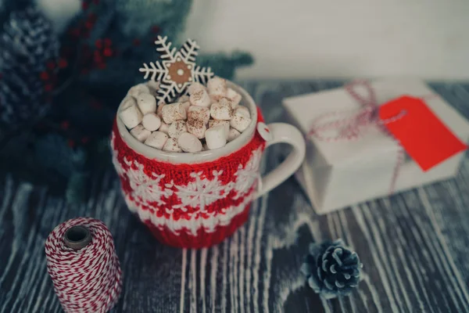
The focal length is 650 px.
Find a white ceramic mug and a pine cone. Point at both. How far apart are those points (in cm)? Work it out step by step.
White ceramic mug: at (202, 180), depth ≈ 39.3 cm
Pine cone: at (331, 269), depth ≈ 42.1 cm
Difference in the image plane ≈ 10.1 cm
Depth difference = 42.1 - 39.3 = 2.8 cm
Distance = sqrt(difference in the image plane^2 + depth difference^2) = sqrt(10.1^2 + 2.8^2) = 10.5 cm
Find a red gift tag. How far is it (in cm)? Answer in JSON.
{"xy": [420, 131], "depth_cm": 48.6}
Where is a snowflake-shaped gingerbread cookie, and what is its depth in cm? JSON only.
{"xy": [175, 69], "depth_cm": 42.5}
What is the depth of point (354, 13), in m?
0.55
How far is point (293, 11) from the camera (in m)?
0.54
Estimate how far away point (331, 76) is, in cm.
60.3
